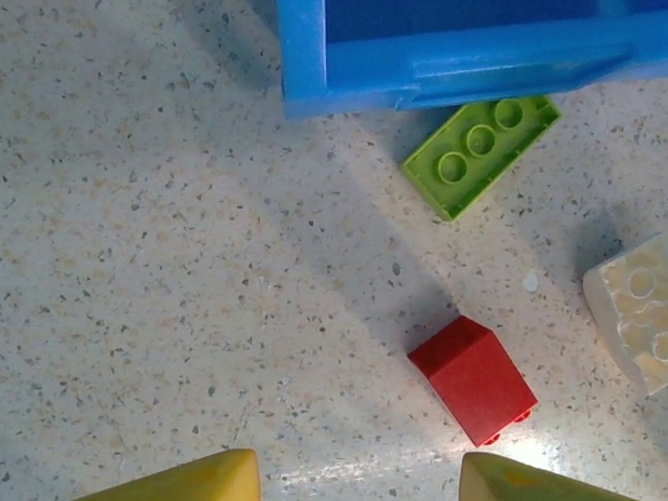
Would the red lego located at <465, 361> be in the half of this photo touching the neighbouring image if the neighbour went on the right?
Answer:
yes
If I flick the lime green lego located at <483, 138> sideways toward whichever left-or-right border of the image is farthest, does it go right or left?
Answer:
left
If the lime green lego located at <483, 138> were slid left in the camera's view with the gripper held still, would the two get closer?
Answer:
yes
